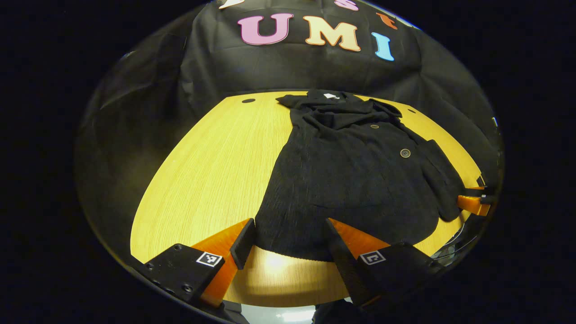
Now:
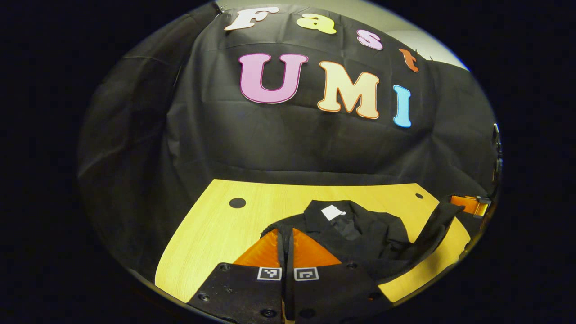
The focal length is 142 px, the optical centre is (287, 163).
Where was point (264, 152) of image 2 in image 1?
[267, 78]
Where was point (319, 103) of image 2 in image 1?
[307, 40]
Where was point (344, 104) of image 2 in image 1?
[327, 40]
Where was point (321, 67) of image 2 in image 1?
[305, 19]
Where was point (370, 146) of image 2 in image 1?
[357, 72]
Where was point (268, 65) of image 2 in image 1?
[262, 22]
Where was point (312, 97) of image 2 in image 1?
[301, 37]
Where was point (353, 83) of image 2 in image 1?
[334, 28]
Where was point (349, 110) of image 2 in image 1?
[333, 44]
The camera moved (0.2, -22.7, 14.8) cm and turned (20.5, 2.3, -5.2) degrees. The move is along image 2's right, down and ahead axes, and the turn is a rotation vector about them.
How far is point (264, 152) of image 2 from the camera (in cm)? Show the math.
Same point in image 1: (267, 78)
Lens distortion: too large to triangulate
Estimated depth ≈ 65.3 cm
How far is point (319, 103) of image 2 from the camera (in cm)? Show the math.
Same point in image 1: (307, 40)
Lens distortion: too large to triangulate
Estimated depth ≈ 54.3 cm
